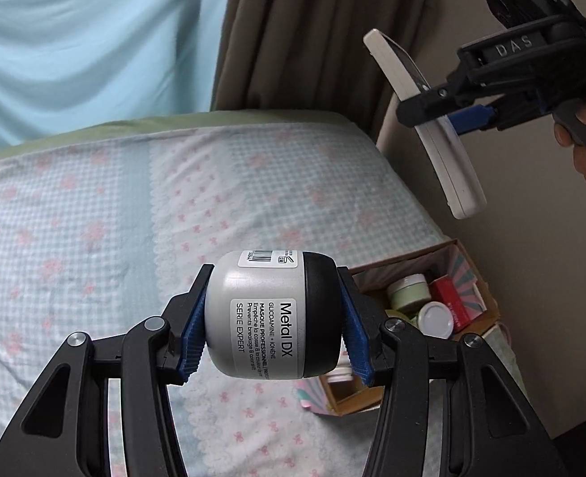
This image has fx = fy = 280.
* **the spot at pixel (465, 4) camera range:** 0.422 metres
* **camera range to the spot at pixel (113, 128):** 0.542 metres
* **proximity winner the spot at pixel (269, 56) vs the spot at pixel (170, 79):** the spot at pixel (269, 56)
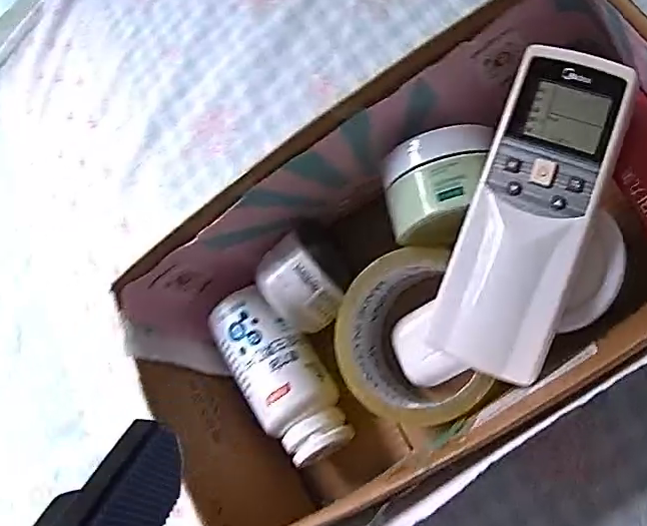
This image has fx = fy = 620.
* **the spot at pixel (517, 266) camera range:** 0.263 metres
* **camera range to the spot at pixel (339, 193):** 0.354 metres
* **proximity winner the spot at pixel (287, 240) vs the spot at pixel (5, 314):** the spot at pixel (287, 240)
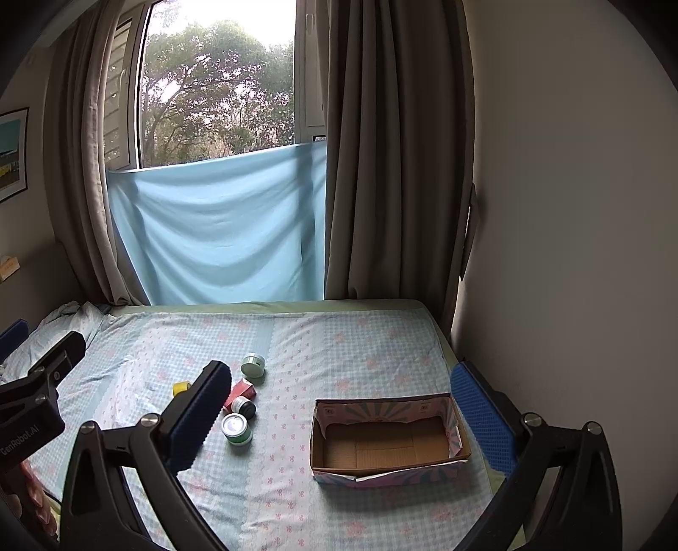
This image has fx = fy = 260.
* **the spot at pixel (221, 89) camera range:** 0.830 metres
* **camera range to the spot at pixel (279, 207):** 1.091 metres
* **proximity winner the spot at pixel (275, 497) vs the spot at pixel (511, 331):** the spot at pixel (275, 497)
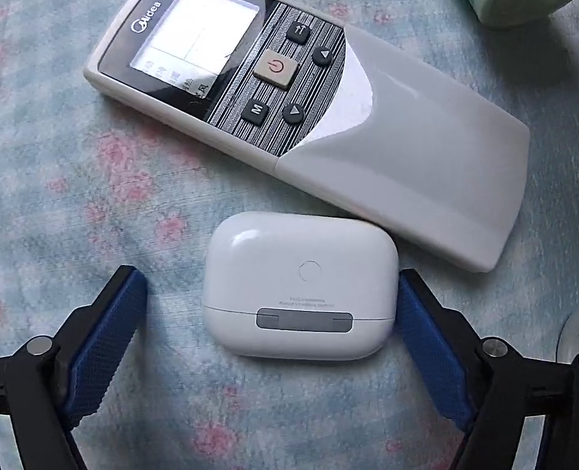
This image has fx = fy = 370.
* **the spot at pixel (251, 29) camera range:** 0.103 metres
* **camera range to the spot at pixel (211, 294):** 0.101 metres
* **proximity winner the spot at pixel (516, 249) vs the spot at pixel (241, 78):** the spot at pixel (241, 78)
